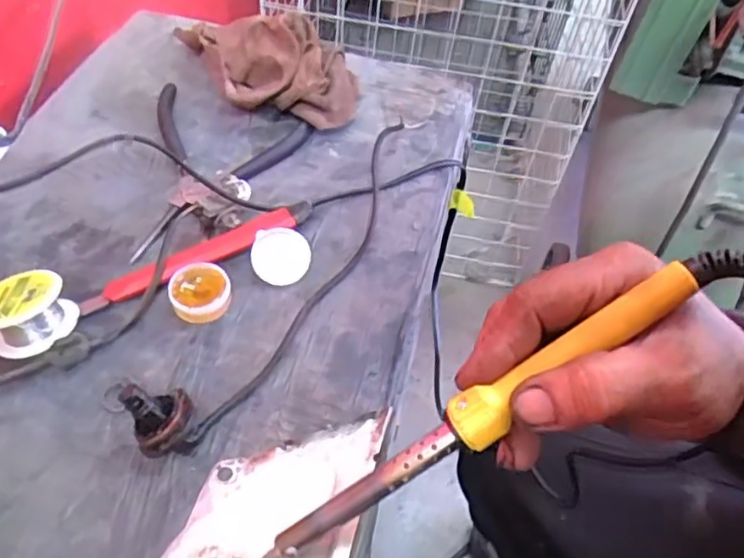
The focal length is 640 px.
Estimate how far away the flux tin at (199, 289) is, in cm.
36.5
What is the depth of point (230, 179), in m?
0.415
